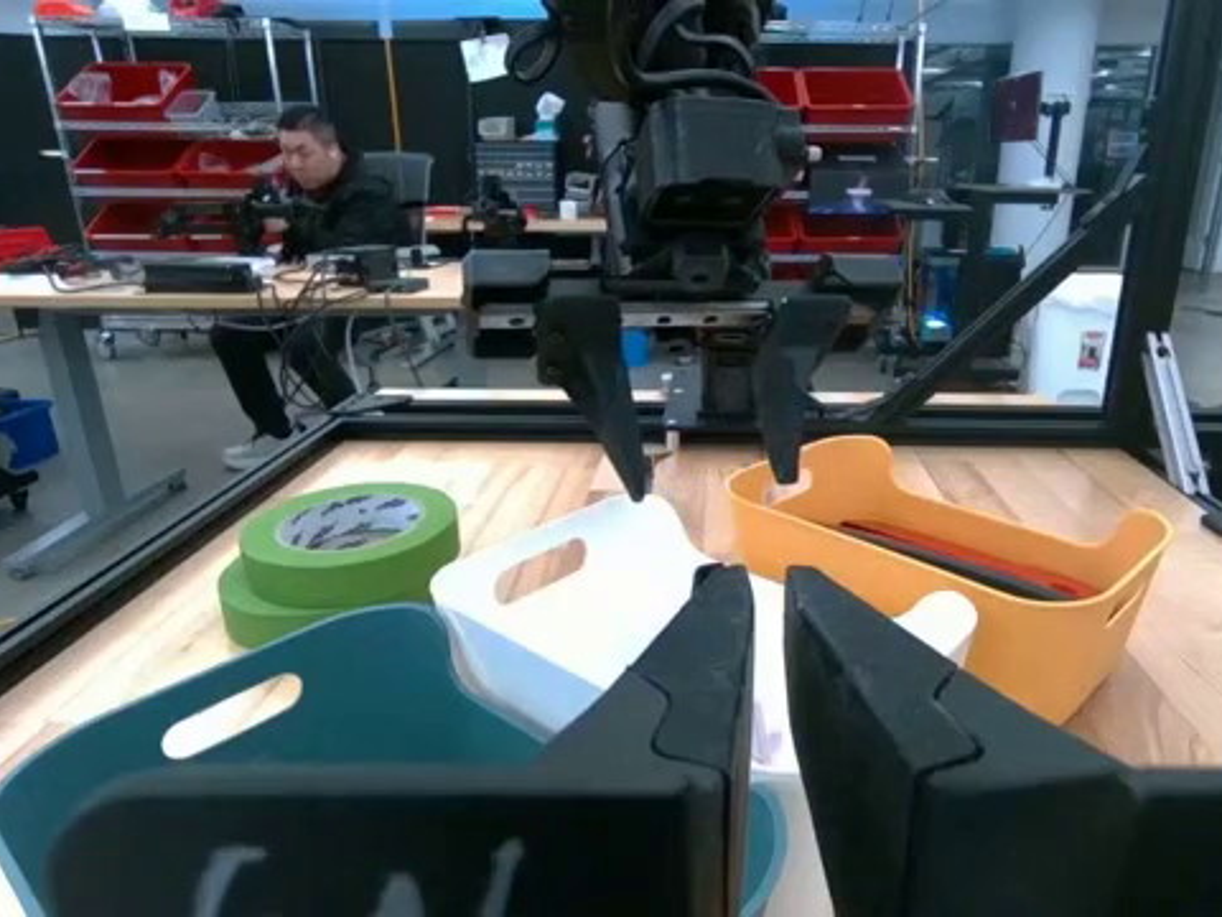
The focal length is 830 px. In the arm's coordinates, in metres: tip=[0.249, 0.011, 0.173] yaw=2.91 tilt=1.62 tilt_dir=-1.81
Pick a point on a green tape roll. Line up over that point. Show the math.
Green tape roll: at (347, 548)
Where the gripper would land: below the picture
Gap right in the picture ≈ -0.199 m
Gap up in the picture ≈ 0.316 m
Picture right, in the arm's axes = (cos(yaw), sin(yaw)) = (cos(2.91), sin(2.91)) = (-0.973, 0.230)
Picture up, in the arm's axes = (-sin(yaw), cos(yaw)) = (-0.230, -0.973)
Move = gap right × picture right + gap up × picture up = -0.199 × (-0.973, 0.230) + 0.316 × (-0.230, -0.973) = (0.121, -0.353) m
Target = tip + move = (0.249, 0.011) + (0.121, -0.353) = (0.370, -0.342) m
Distance to move = √(0.121² + (-0.353)²) = 0.373 m
Lined up to begin with (within 0.02 m)? 0.373 ≥ 0.02, so no
